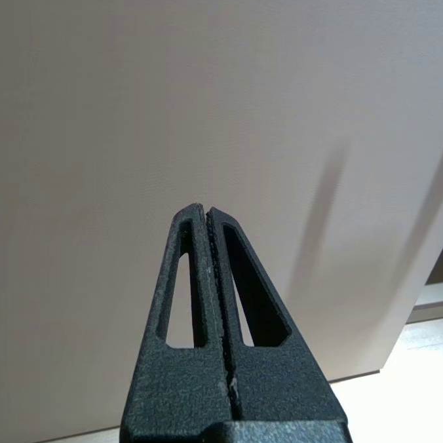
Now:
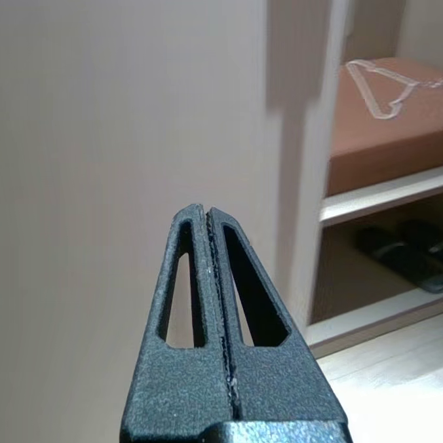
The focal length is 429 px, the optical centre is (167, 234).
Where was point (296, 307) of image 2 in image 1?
[428, 255]
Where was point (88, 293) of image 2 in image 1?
[233, 198]
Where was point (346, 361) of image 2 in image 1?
[442, 330]
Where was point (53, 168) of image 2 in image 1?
[243, 45]
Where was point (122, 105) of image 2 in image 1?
out of view
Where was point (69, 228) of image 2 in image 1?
[237, 119]
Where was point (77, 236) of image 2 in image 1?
[243, 131]
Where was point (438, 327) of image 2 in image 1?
out of view
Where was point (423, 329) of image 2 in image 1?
out of view
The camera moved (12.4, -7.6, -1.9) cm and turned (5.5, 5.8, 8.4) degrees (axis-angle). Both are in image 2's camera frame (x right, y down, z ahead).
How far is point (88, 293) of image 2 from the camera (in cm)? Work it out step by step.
Match in image 1: (233, 198)
Lens distortion: small
Corrected for the turn = (233, 198) rotated by (-5.5, -5.8, -8.4) degrees = (186, 233)
Shift in x = 186 - 88 = 98 px
Pixels from centre = 186 - 167 = 19 px
Depth = (focal length * move right - pixels from centre * move ahead) / shift = (429 * 12.4 - 19 * (-1.9)) / 98 = (5319.6 - (-36.1)) / 98 = 5355.7 / 98 = 54.6 cm
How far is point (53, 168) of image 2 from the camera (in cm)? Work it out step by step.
Match in image 1: (243, 45)
Lens distortion: small
Corrected for the turn = (243, 45) rotated by (-5.5, -5.8, -8.4) degrees = (173, 88)
Shift in x = 173 - 53 = 120 px
Pixels from centre = 173 - 167 = 6 px
Depth = (focal length * move right - pixels from centre * move ahead) / shift = (429 * 12.4 - 6 * (-1.9)) / 120 = (5319.6 - (-11.4)) / 120 = 5331 / 120 = 44.4 cm
